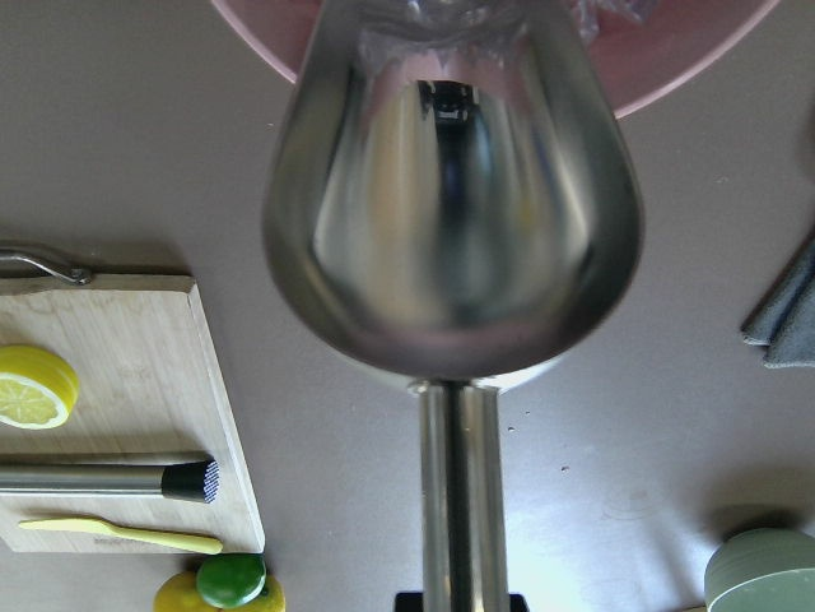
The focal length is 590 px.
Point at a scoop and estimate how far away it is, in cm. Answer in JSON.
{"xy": [451, 223], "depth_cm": 13.3}
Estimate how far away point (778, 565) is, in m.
0.53
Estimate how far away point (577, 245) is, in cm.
15.0
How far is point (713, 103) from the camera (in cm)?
29.6
